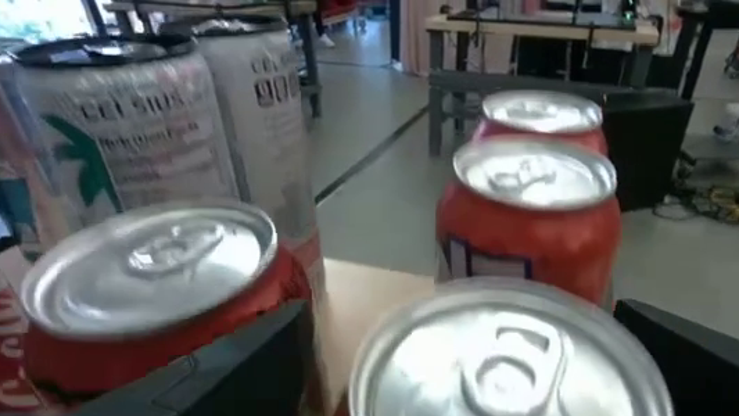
Query: To slide the silver lid near (509, 400) toward the centre of the photo, which side of it should you push on, left or right?
Result: right
Query: Making a two-panel strip of the black lid near (90, 50) and the silver lid near (509, 400) arranged as they are in the photo, which panel goes on the right, the silver lid near (509, 400) or the black lid near (90, 50)?
Result: the silver lid
Query: If a portrait-mode effect kept the foreground crisp and blurred the background, which of the black lid near (90, 50) or the silver lid near (509, 400) would end up blurrier?
Result: the black lid
Query: With image rows numbered from the top starting at zero, is the row number of the black lid near (90, 50) smaller than that of the silver lid near (509, 400)?
Result: yes
